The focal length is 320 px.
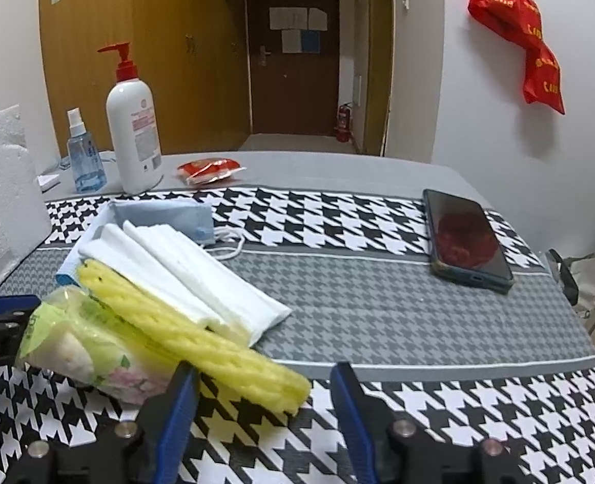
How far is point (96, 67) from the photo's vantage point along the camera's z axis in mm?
1105

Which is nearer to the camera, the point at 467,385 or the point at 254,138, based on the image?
the point at 467,385

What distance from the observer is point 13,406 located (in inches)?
4.34

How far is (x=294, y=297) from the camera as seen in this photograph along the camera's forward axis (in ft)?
0.684

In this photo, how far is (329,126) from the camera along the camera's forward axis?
12.148ft

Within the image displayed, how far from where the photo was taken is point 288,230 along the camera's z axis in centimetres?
28.1

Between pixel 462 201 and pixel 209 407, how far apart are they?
341mm

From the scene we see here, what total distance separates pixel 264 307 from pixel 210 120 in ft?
7.815

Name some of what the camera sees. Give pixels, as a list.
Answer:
- yellow foam net [192,338]

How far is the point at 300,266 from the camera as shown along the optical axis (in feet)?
0.780

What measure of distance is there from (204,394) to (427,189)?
32.7 centimetres

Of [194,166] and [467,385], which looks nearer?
[467,385]

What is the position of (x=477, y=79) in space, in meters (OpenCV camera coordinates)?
(0.734, -0.675, 0.990)

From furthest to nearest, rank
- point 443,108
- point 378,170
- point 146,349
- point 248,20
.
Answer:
point 248,20 > point 443,108 > point 378,170 > point 146,349

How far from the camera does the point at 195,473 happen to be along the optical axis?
0.105 metres

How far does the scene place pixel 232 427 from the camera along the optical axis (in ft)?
0.418

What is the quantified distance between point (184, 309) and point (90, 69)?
1598 millimetres

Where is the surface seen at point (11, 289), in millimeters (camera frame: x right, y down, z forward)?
(-266, 33, 201)
